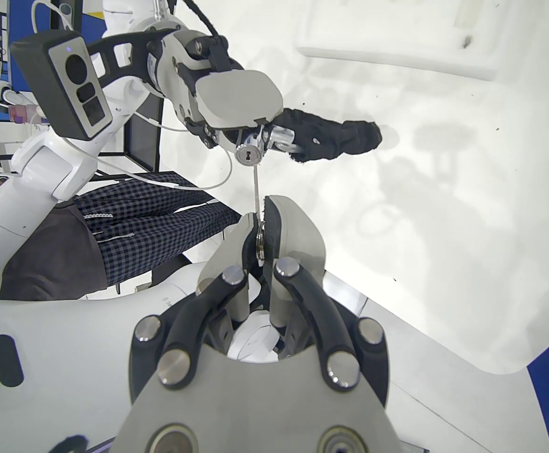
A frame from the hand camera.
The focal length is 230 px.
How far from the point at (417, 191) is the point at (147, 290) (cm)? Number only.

52.5

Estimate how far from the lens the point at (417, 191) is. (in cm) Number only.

36.9

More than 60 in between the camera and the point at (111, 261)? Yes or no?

no

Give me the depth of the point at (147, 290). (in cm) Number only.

43.7

